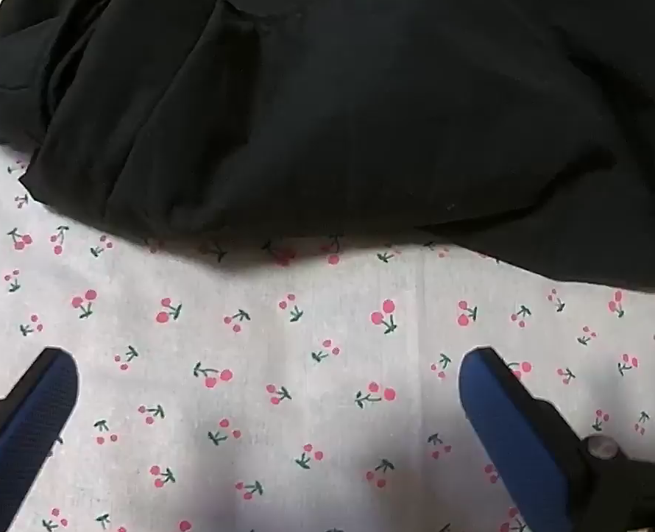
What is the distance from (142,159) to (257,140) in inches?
1.97

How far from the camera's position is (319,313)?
205 millimetres

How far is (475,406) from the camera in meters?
0.112

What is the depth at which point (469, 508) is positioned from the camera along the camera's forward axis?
170 mm

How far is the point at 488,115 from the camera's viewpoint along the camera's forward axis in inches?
7.56

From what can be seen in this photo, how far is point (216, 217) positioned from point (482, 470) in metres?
0.162

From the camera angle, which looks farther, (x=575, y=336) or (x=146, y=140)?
(x=575, y=336)

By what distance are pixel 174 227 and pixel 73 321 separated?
0.068 metres

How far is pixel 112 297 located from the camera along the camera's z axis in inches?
7.68

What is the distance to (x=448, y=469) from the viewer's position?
17.8 centimetres

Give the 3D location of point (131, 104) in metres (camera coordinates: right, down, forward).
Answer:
(-0.085, -0.070, 0.175)

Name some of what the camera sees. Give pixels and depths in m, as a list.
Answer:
- cherry-print bedsheet [285, 425]: 0.180 m

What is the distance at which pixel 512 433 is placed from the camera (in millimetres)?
92

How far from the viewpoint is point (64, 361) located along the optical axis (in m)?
0.097

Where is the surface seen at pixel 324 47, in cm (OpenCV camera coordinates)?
(0.1, -9.9, 18.8)

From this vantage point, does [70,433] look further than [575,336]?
No

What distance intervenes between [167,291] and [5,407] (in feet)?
0.418
